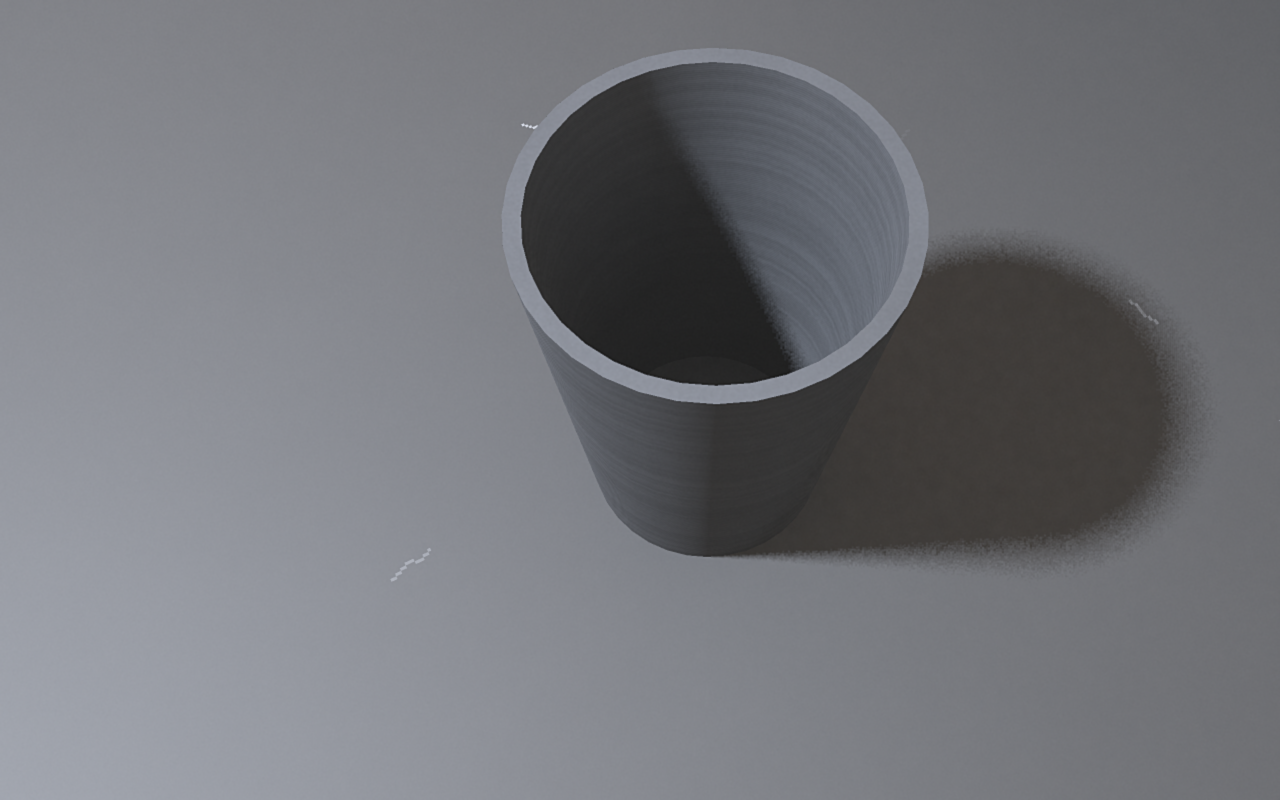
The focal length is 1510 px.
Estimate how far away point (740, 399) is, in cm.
22.1
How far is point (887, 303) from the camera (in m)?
0.228
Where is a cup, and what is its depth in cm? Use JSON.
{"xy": [713, 281], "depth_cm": 29.7}
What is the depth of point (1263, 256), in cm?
33.1
